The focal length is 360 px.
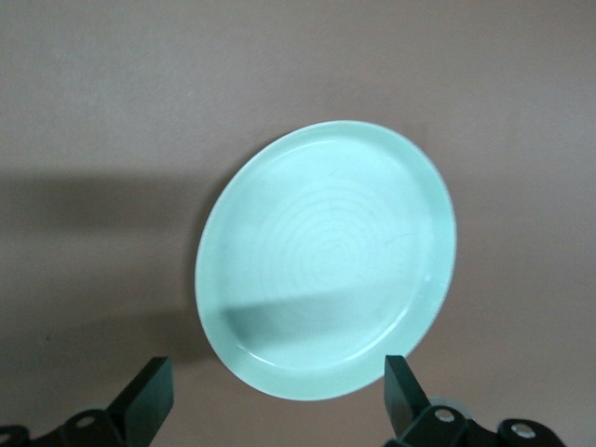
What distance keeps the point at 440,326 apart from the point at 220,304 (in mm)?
190

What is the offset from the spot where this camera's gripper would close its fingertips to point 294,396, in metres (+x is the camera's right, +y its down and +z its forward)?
(0.006, 0.055, 0.086)

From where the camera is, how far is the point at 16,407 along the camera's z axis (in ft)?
0.63

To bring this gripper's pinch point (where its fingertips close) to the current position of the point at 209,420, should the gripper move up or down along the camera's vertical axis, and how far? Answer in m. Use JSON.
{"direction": "down", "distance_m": 0.066}

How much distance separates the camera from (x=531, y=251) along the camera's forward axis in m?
0.33

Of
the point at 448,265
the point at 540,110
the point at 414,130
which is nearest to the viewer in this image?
the point at 414,130

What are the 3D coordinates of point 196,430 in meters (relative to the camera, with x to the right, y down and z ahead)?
(-0.069, 0.134, 0.237)

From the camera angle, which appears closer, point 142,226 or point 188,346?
point 142,226

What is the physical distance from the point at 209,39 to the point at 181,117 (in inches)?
1.73

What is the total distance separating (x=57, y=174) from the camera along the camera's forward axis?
0.18 meters

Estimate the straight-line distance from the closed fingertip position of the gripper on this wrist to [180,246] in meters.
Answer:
0.09

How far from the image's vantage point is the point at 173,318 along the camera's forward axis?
0.21 metres

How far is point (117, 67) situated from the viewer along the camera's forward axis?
0.581 feet

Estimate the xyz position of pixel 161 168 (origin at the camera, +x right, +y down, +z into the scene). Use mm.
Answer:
(-75, -32, 195)

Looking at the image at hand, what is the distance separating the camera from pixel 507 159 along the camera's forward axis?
291mm

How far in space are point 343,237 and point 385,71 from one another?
0.369 feet

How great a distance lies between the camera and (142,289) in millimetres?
205

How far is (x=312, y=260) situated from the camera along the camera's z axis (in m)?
0.24

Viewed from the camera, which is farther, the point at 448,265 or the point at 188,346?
the point at 448,265

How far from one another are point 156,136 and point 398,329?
0.22m

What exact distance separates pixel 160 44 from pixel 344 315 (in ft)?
0.67

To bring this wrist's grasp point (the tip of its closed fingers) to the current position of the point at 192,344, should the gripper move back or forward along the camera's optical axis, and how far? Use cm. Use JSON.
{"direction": "forward", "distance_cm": 5.9}

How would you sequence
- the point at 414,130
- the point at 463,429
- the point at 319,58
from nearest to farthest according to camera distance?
the point at 463,429 < the point at 319,58 < the point at 414,130

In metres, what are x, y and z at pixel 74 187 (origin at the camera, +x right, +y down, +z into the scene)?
(-0.115, -0.020, 0.181)

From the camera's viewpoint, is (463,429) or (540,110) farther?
(540,110)

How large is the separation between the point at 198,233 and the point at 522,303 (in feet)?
1.01

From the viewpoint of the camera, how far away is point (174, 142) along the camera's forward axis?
0.638ft
